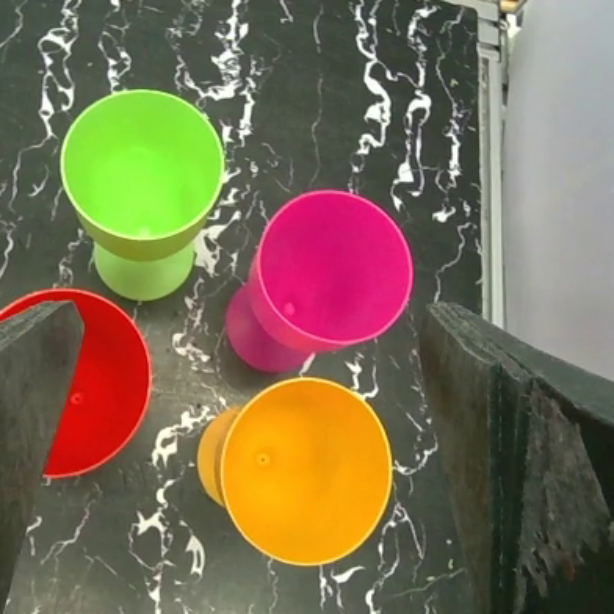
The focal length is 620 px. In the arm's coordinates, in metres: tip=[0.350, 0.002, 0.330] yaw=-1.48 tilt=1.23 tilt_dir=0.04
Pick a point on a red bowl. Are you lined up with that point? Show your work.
Red bowl: pixel (110, 387)
Spot straight below the gripper: (181, 414)
Gap right in the image ≈ -0.046 m
Gap up in the image ≈ 0.009 m
Image right, in the arm's axes = (cos(yaw), sin(yaw)) = (cos(-1.48), sin(-1.48)) = (0.091, -0.996)
Image up, in the arm's axes = (-sin(yaw), cos(yaw)) = (0.996, 0.091)
Move = gap right × image right + gap up × image up = -0.046 × (0.091, -0.996) + 0.009 × (0.996, 0.091) = (0.005, 0.047) m
Goal = tip + move = (0.350, 0.002) + (0.005, 0.047) = (0.355, 0.049) m
Length of the move = √(0.005² + 0.047²) = 0.047 m
Lined up (within 0.02 m)? 0.047 ≥ 0.02, so no
